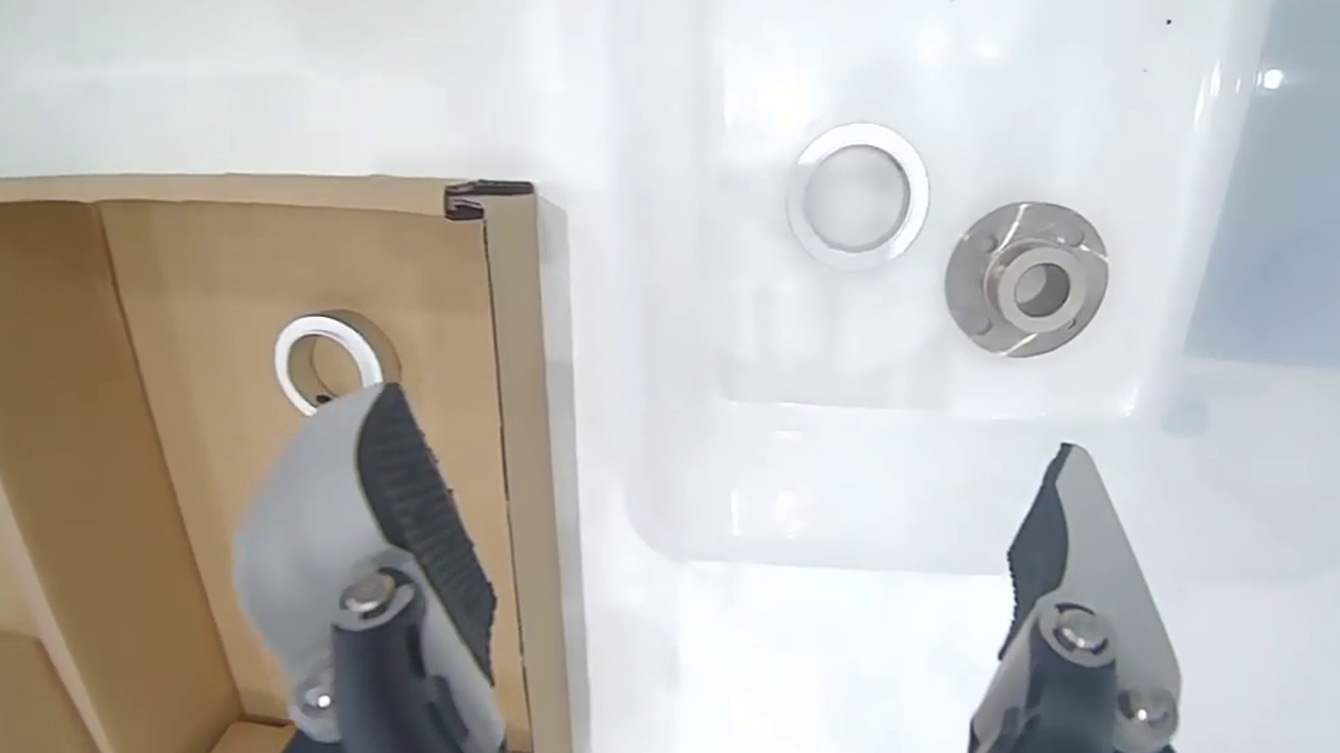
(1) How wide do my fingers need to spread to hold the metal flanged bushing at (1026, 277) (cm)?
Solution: 5.6 cm
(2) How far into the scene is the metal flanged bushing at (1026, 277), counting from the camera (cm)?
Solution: 22.3 cm
